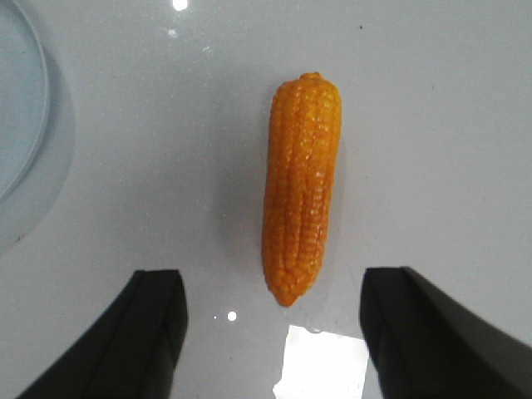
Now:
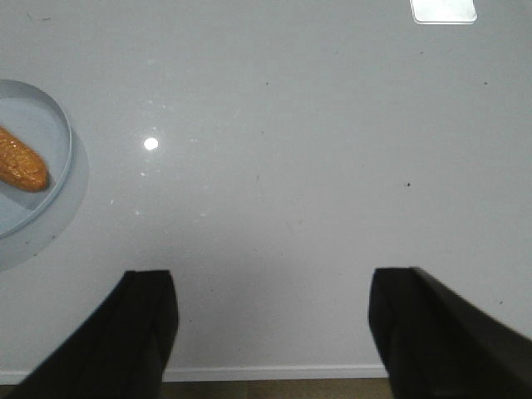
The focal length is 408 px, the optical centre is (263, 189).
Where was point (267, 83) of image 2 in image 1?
[359, 29]
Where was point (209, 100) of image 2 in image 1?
[263, 48]
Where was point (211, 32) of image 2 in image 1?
out of view
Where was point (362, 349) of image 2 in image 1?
out of view
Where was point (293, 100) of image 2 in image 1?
[396, 66]
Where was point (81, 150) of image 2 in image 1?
[64, 106]
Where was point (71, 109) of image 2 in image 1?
[52, 31]
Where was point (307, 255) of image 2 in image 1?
hidden
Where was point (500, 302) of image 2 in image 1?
out of view
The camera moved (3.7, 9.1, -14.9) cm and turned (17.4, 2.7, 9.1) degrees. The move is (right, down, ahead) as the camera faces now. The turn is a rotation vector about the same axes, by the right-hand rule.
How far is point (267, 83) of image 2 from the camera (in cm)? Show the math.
Match in image 1: (359, 29)
Lens distortion: small
With the camera's turn undone = (359, 29) rotated by (-17.4, -2.7, -9.1) degrees = (318, 150)
Parallax in y = 150 - 83 = 67 px
Pixels from centre = 150 - 189 = -39 px
Depth = (focal length * move down - pixels from centre * move ahead) / parallax = (408 * 9.1 - (-39) * (-14.9)) / 67 = (3712.8 - 581.1) / 67 = 3131.7 / 67 = 46.7 cm
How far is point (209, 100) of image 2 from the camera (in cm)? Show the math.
Match in image 1: (263, 48)
Lens distortion: small
With the camera's turn undone = (263, 48) rotated by (-17.4, -2.7, -9.1) degrees = (233, 180)
Parallax in y = 180 - 100 = 80 px
Pixels from centre = 180 - 189 = -9 px
Depth = (focal length * move down - pixels from centre * move ahead) / parallax = (408 * 9.1 - (-9) * (-14.9)) / 80 = (3712.8 - 134.1) / 80 = 3578.7 / 80 = 44.7 cm
